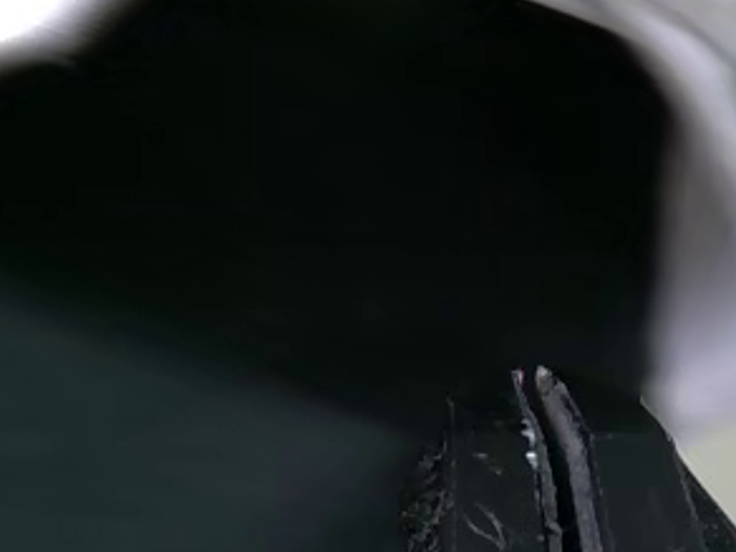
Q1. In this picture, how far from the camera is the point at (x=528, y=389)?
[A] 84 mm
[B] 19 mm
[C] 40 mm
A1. A

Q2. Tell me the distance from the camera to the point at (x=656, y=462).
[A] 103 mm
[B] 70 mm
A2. B

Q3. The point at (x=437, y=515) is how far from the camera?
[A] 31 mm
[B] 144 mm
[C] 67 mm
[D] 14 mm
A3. C

